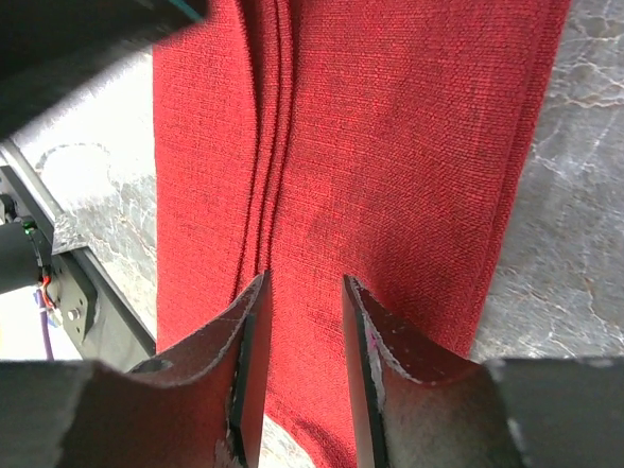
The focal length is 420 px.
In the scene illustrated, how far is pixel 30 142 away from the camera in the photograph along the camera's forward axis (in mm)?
375

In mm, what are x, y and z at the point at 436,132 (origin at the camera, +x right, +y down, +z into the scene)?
(37, -30, 123)

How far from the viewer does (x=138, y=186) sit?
0.870 feet

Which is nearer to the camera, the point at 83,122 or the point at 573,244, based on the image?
the point at 573,244

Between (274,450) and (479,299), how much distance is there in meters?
0.167

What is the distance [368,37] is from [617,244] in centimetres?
9.4

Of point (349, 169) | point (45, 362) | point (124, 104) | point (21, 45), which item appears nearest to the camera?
point (45, 362)

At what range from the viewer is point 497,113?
11.1 cm

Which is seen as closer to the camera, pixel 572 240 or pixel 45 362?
pixel 45 362

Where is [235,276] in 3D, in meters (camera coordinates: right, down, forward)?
(-0.037, 0.020, 0.199)

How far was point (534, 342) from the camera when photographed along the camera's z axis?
13.0 cm

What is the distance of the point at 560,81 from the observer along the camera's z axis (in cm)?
10.9

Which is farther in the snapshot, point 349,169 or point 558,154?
point 349,169

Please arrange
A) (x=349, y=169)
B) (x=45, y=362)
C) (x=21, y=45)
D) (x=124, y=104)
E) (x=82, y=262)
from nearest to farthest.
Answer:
(x=45, y=362), (x=21, y=45), (x=349, y=169), (x=124, y=104), (x=82, y=262)

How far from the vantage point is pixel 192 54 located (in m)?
0.176

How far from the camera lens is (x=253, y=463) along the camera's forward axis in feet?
0.331

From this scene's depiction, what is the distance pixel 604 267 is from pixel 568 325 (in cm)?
2.1

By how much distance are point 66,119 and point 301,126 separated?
0.802ft

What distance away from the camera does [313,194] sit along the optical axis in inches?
6.39

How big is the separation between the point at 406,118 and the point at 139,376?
0.338 ft

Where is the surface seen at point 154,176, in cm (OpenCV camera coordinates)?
(-9.5, -3.5, 25.0)

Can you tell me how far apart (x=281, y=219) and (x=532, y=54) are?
4.22 inches

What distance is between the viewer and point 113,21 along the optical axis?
8.2 cm
